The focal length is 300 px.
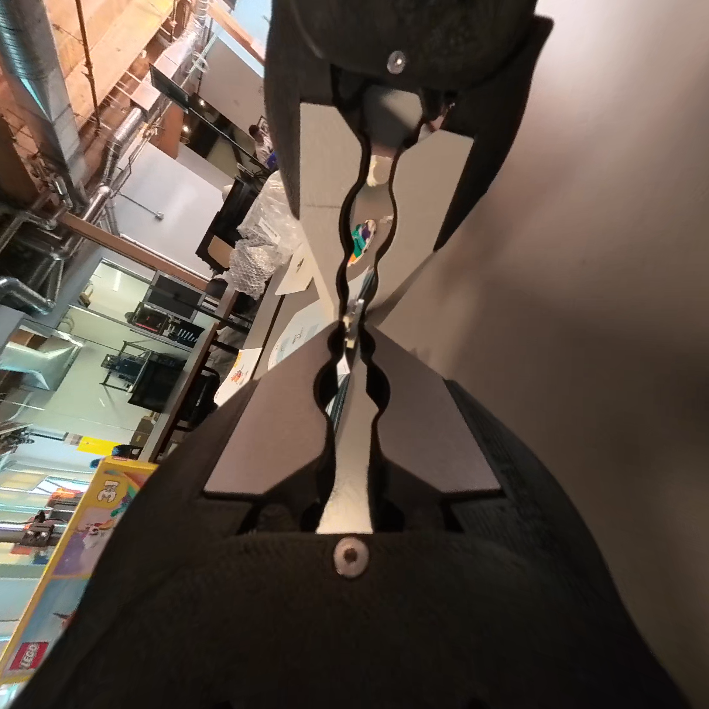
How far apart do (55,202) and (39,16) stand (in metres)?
2.481

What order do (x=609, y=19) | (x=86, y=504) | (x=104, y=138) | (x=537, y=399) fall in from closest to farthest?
(x=537, y=399) < (x=609, y=19) < (x=86, y=504) < (x=104, y=138)

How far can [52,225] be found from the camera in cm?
370.8

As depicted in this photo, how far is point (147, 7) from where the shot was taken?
4.618 meters

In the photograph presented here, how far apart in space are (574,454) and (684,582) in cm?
4.1

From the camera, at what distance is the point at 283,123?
11.3 centimetres

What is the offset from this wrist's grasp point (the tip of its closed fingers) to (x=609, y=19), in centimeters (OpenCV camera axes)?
(16.5, -20.1, 4.0)

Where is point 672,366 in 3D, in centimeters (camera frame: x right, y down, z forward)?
(11.1, 0.4, 10.3)

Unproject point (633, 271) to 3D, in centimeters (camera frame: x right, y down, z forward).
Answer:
(11.7, -3.5, 12.4)

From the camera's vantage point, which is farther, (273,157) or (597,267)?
(273,157)

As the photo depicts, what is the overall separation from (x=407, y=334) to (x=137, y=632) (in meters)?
0.206

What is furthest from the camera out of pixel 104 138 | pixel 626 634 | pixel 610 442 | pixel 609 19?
pixel 104 138

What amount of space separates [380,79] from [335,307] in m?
0.088

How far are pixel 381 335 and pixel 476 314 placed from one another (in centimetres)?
8.9

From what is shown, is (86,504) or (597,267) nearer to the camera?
(597,267)

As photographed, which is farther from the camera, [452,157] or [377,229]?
[377,229]

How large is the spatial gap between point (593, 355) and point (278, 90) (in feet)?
0.524

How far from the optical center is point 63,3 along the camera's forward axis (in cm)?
304.9

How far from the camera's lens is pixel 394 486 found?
0.233 ft

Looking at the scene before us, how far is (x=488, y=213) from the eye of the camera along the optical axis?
0.209m

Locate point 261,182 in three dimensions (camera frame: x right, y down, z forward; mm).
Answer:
(-1538, -2835, 4906)

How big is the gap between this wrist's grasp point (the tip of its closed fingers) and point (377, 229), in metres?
0.241

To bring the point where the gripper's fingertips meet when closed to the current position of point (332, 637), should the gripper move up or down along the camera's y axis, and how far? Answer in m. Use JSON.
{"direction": "down", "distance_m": 0.055}

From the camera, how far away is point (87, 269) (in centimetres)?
490.0

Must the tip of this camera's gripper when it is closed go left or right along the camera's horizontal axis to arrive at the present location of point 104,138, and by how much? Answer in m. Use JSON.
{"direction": "left", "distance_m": 3.965}

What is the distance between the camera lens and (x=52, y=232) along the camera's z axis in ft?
13.719

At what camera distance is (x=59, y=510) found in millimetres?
4747
